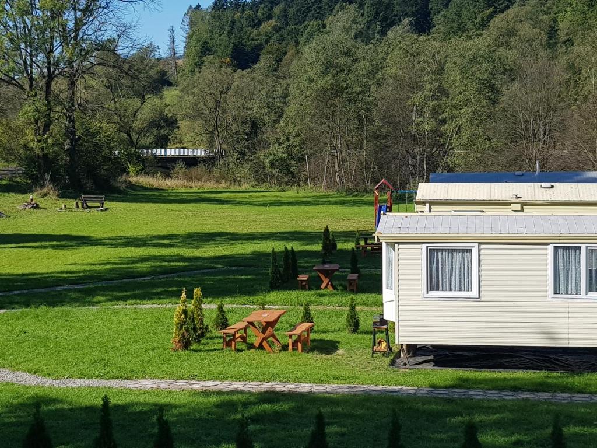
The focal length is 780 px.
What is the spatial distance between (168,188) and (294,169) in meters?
12.0

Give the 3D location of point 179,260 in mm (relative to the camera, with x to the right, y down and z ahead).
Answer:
(-4227, 1298, 27781)

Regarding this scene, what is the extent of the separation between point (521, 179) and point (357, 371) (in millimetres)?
11834

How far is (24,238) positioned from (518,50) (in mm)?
44207

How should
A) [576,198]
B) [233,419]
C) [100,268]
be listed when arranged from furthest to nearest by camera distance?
[100,268]
[576,198]
[233,419]

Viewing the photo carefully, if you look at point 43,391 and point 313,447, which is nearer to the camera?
point 313,447

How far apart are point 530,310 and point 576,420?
438 centimetres

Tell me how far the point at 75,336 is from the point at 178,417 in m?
6.77

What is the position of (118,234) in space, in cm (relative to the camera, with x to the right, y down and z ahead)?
(-818, 49, 3534)

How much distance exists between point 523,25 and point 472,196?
200 feet

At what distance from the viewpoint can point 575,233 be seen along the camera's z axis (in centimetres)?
1431

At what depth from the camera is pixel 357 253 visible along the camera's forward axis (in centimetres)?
2925

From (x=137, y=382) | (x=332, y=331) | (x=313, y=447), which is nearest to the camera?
(x=313, y=447)

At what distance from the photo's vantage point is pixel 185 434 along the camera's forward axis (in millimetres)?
9711

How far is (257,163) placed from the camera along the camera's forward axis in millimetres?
77688

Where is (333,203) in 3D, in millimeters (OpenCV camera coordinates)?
(2414, -1440, 54250)

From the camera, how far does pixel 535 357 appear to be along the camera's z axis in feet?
47.5

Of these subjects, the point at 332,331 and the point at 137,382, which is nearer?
the point at 137,382

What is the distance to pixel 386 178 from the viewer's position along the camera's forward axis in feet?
222

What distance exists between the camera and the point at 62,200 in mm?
48531

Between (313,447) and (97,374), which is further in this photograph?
(97,374)

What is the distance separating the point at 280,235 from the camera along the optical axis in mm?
34781

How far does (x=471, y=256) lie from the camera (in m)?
14.7
